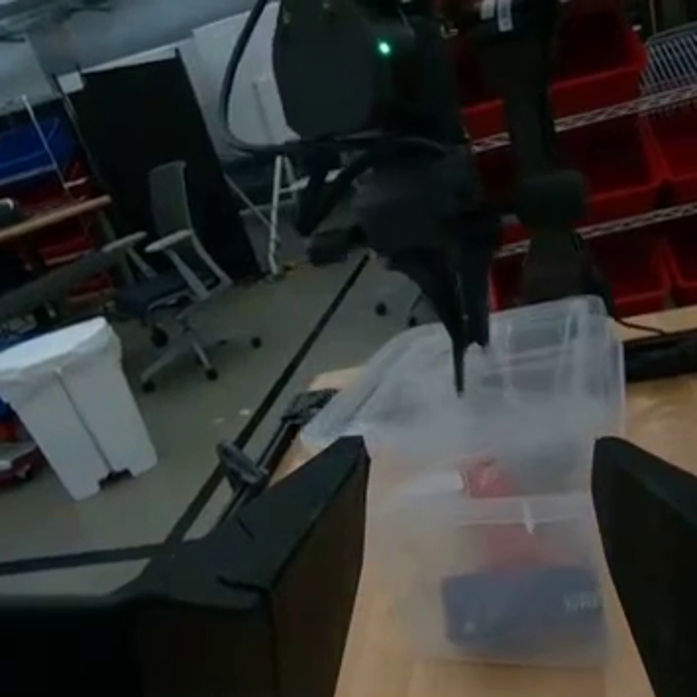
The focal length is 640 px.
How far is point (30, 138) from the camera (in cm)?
438.3
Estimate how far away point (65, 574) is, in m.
2.029
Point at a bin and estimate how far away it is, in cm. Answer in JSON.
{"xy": [57, 375], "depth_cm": 227.5}
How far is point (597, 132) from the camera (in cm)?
191.6
